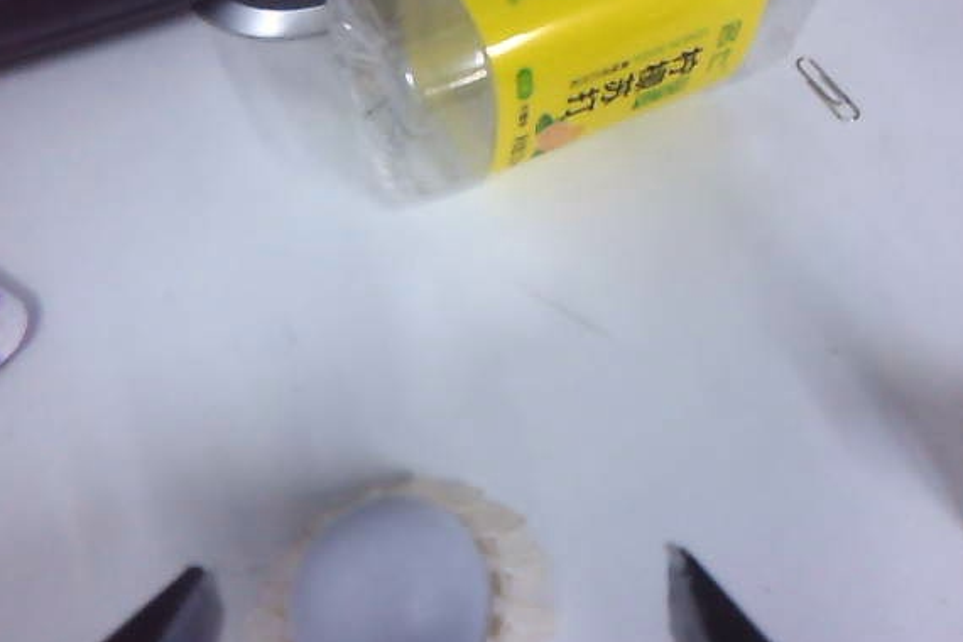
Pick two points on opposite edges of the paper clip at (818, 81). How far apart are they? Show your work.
True span ≈ 2.8 cm
Endpoints: (797, 59), (854, 119)
Span in pixels = √((854 - 797)² + (119 - 59)²) = 83 px
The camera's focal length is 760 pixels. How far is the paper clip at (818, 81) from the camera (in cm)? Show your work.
Distance from the camera = focal length × true span / span in pixels = 760 × 2.8 / 83 = 25.6 cm
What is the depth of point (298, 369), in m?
0.191
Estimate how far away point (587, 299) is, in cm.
20.8
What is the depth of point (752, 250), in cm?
22.1
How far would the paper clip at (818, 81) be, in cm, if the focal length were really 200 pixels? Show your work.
Distance from the camera = focal length × true span / span in pixels = 200 × 2.8 / 83 = 6.7 cm
